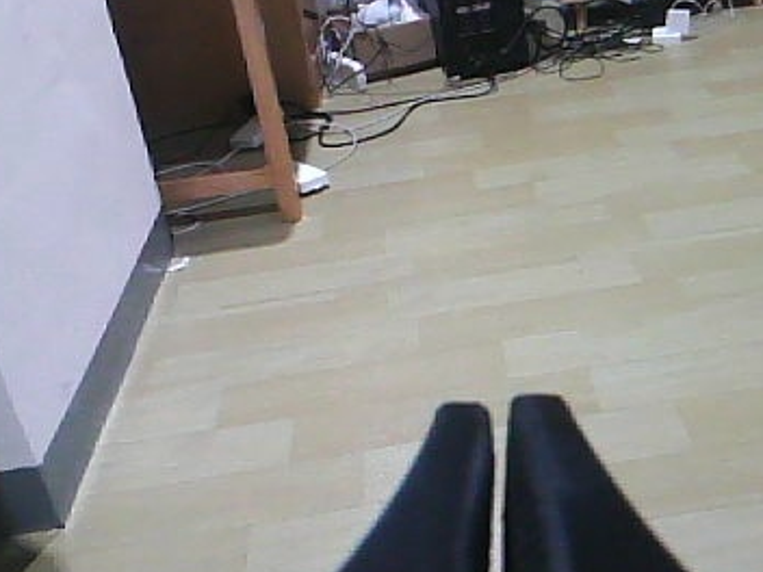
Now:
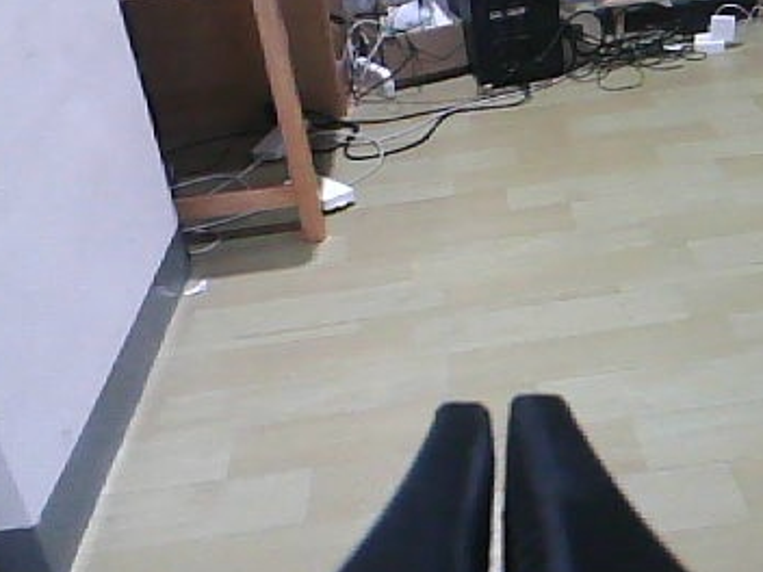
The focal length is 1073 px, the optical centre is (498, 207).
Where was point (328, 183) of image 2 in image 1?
[304, 167]
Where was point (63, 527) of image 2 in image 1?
[64, 470]
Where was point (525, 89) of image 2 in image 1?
[491, 81]
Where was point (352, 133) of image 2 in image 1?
[325, 122]
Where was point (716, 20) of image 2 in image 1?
[672, 14]
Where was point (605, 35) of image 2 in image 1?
[567, 30]
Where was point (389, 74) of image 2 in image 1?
[360, 68]
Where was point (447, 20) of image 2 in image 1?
[416, 16]
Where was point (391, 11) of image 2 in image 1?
[362, 8]
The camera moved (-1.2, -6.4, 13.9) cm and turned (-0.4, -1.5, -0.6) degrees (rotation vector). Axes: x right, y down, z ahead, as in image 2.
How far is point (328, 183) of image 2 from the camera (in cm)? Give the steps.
In image 1: (304, 167)
Lens distortion: small
Without the rotation = (304, 167) rotated by (0.4, 1.5, 0.6) degrees = (333, 158)
Shift in y = 158 - 183 = -25 px
Pixels from centre = 158 - 207 = -49 px
Depth = (focal length * move down - pixels from centre * move ahead) / shift = (1073 * (-6.4) - (-49) * 13.9) / (-25) = (-6867.2 - (-681.1)) / (-25) = -6186.1 / (-25) = 247.4 cm
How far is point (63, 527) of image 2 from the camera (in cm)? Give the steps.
In image 1: (64, 470)
Lens distortion: small
Without the rotation = (64, 470) rotated by (0.4, 1.5, 0.6) degrees = (94, 455)
Shift in y = 455 - 527 = -72 px
Pixels from centre = 455 - 207 = 248 px
Depth = (focal length * move down - pixels from centre * move ahead) / shift = (1073 * (-6.4) - 248 * 13.9) / (-72) = (-6867.2 - 3447.2) / (-72) = -10314.4 / (-72) = 143.3 cm
